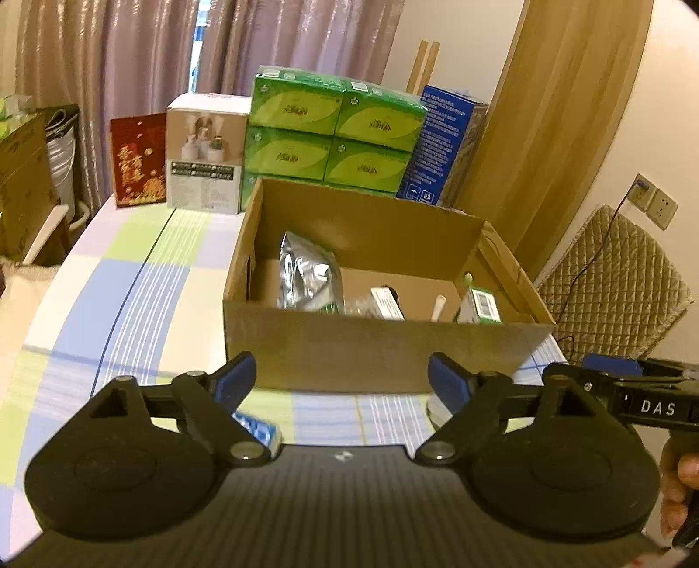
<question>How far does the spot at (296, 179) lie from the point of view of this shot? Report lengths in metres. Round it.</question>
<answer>0.51 m</answer>
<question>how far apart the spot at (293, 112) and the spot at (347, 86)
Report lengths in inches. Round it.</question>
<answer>3 in</answer>
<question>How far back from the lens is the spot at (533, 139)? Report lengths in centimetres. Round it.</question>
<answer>66 cm</answer>
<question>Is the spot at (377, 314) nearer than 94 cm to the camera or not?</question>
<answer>yes</answer>
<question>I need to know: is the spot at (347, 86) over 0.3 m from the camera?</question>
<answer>yes</answer>
